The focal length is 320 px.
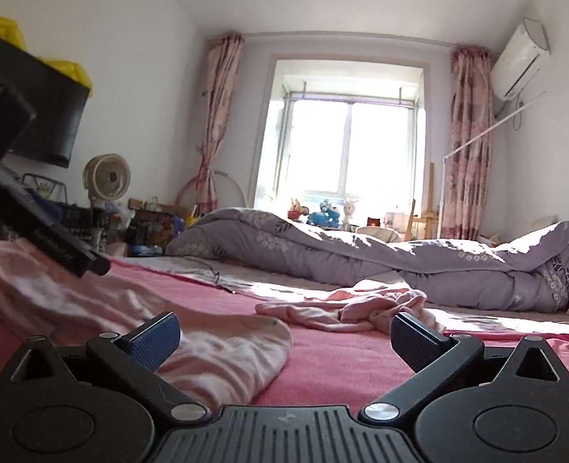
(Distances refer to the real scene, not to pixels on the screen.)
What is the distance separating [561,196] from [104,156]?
2.674 meters

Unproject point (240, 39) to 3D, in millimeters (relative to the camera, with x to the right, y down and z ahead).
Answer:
(-438, -1907, 2876)

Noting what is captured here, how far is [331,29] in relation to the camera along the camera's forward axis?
8.883 ft

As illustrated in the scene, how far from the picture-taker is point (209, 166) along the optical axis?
9.501 feet

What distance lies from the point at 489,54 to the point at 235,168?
8.800ft

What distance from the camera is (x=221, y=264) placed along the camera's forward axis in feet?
4.179

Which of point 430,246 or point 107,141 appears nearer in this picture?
point 430,246

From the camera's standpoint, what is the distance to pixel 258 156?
2.930 meters

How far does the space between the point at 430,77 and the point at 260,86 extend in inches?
63.82

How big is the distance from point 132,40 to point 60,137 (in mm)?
997

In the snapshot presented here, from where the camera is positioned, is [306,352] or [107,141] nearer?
[306,352]

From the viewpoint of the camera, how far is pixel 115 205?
6.934 ft

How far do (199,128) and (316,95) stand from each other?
1.385 meters

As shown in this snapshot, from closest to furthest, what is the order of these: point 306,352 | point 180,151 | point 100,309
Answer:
point 100,309
point 306,352
point 180,151

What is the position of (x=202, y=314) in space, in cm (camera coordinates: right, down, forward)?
(-8.0, 8.0, 30.7)

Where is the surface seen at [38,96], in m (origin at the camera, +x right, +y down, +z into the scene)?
(-1.322, -0.731, 1.298)

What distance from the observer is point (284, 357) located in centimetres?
26.6

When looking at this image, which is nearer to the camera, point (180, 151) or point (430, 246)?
point (430, 246)

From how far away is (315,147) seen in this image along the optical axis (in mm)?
3537

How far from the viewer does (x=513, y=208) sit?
7.086 feet

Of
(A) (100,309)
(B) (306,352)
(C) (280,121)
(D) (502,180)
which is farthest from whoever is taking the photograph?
(C) (280,121)

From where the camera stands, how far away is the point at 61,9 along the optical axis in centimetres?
126.0

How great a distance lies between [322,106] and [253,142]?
107.4cm
